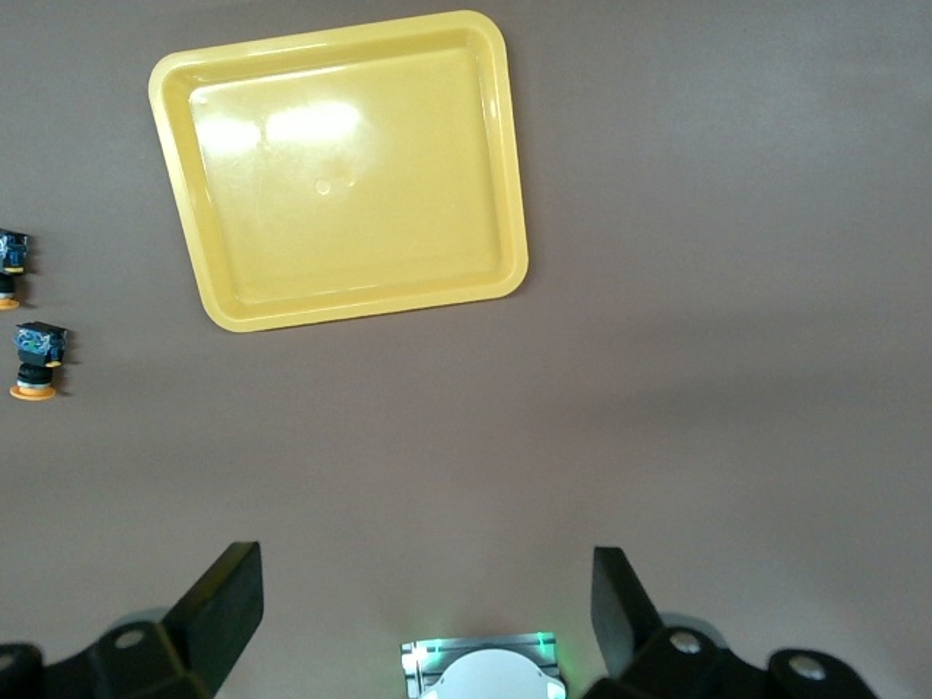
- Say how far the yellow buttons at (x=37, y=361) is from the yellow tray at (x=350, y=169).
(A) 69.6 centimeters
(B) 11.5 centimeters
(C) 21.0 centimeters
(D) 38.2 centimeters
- D
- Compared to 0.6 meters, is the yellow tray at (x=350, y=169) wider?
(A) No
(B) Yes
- A
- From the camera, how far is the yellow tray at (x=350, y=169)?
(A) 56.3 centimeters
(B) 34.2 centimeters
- A
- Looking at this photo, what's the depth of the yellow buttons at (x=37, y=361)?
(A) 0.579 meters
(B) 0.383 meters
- A
